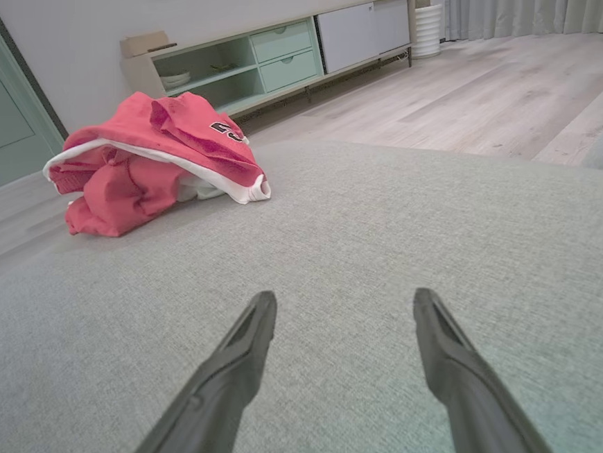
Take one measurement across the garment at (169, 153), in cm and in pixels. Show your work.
Actual size ≈ 20.4 cm
Edges: (54, 182), (243, 135)
Size in the image = sqrt((243 - 54)^2 + (182 - 135)^2) = 195 px
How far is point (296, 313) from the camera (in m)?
0.185
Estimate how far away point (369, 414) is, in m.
0.133
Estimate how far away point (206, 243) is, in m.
0.272
